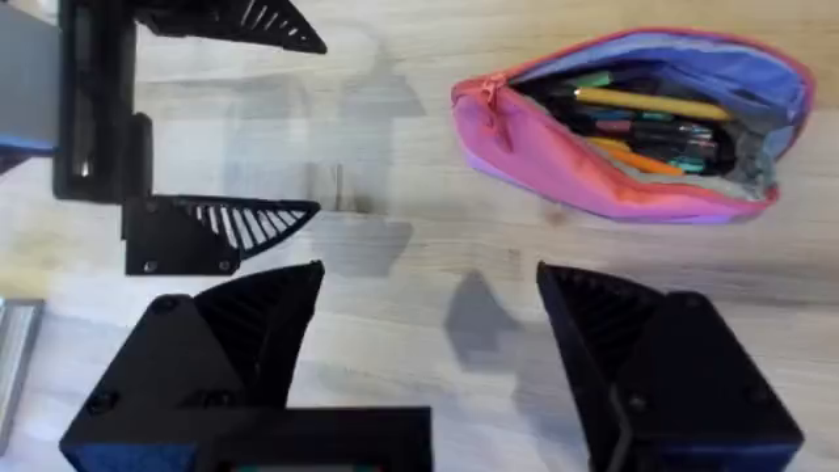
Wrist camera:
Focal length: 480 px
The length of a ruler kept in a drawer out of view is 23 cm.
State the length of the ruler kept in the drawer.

23 cm

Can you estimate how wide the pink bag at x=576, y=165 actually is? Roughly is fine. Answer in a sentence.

The pink bag at x=576, y=165 is approximately 11 cm in width.

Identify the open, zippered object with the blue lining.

It is a pencil case holding pens and pencils.

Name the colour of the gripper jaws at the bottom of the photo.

The gripper jaws are black.

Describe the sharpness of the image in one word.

Blurry

